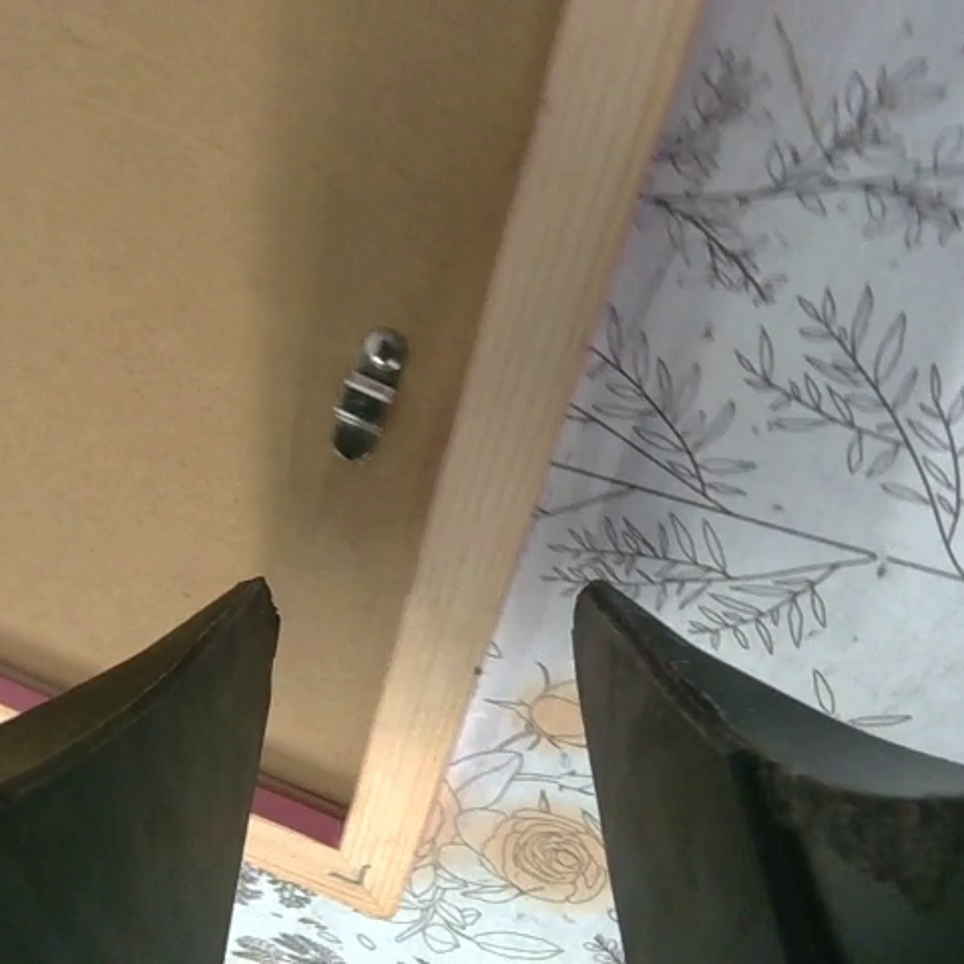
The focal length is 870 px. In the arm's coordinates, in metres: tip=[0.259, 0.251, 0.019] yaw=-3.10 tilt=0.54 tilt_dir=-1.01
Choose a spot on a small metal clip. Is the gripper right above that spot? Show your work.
Small metal clip: pixel (372, 382)
Where the gripper would land: (421, 598)
Gap right in the picture ≈ -0.011 m
Gap up in the picture ≈ 0.035 m
Picture right, in the arm's axes = (cos(yaw), sin(yaw)) = (cos(-3.10), sin(-3.10)) = (-0.999, -0.042)
Picture up, in the arm's axes = (-sin(yaw), cos(yaw)) = (0.042, -0.999)
Move = gap right × picture right + gap up × picture up = -0.011 × (-0.999, -0.042) + 0.035 × (0.042, -0.999) = (0.012, -0.035) m
New position = tip + move = (0.259, 0.251) + (0.012, -0.035) = (0.271, 0.216) m
Distance to move = √(0.012² + (-0.035)²) = 0.037 m
Lined up (within 0.02 m)? 0.037 ≥ 0.02, so no
